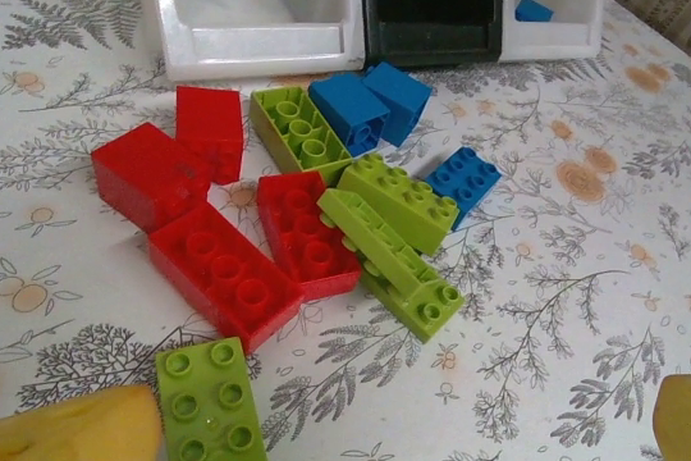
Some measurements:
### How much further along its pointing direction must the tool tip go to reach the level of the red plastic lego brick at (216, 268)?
~5 in

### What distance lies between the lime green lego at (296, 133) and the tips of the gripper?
~8 in

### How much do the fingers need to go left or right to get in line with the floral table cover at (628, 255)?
6 in right

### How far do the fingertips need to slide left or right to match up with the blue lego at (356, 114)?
1 in left

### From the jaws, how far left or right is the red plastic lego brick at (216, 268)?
3 in left

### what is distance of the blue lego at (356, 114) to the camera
~11 in

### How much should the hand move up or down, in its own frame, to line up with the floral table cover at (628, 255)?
4 in down

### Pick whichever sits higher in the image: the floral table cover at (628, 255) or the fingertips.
the floral table cover at (628, 255)

